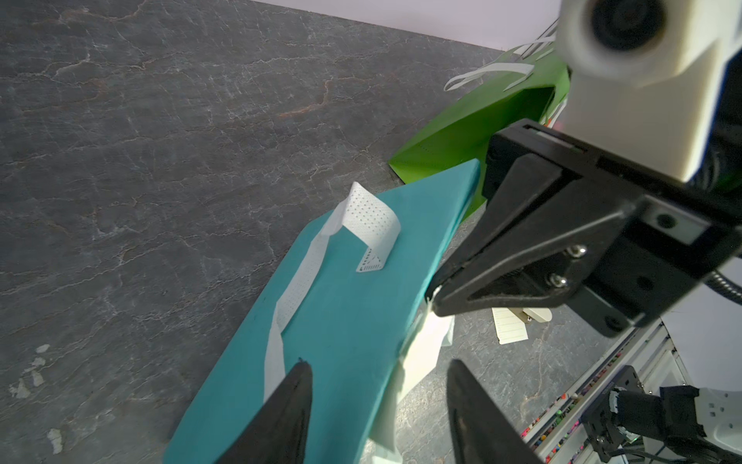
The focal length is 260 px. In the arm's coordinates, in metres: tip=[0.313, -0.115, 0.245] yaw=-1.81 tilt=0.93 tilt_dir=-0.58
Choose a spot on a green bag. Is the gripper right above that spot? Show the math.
Green bag: pixel (452, 140)
Where the gripper would land: (372, 375)
Error right in the picture: about 0.157 m
Error up in the picture: about 0.232 m
Picture right, in the arm's axes = (cos(yaw), sin(yaw)) = (cos(-1.81), sin(-1.81)) = (-0.237, -0.972)
Picture up, in the arm's axes = (-sin(yaw), cos(yaw)) = (0.972, -0.237)
Move = error right * picture right + error up * picture up = 0.157 * (-0.237, -0.972) + 0.232 * (0.972, -0.237) = (0.188, -0.208) m
New position = tip + move = (0.313, -0.115) + (0.188, -0.208) = (0.501, -0.323) m
Distance to move = sqrt(0.188^2 + (-0.208)^2) = 0.280 m
Lined up (within 0.02 m)? 0.280 >= 0.02, so no
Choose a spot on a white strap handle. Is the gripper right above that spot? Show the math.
White strap handle: pixel (361, 211)
Where the gripper would land: (372, 375)
Error right in the picture: about 0.001 m
Error up in the picture: about 0.070 m
Picture right, in the arm's axes = (cos(yaw), sin(yaw)) = (cos(-1.81), sin(-1.81)) = (-0.237, -0.972)
Picture up, in the arm's axes = (-sin(yaw), cos(yaw)) = (0.972, -0.237)
Move = error right * picture right + error up * picture up = 0.001 * (-0.237, -0.972) + 0.070 * (0.972, -0.237) = (0.068, -0.018) m
New position = tip + move = (0.313, -0.115) + (0.068, -0.018) = (0.381, -0.133) m
Distance to move = sqrt(0.068^2 + (-0.018)^2) = 0.070 m
Lined up (within 0.02 m)? 0.070 >= 0.02, so no
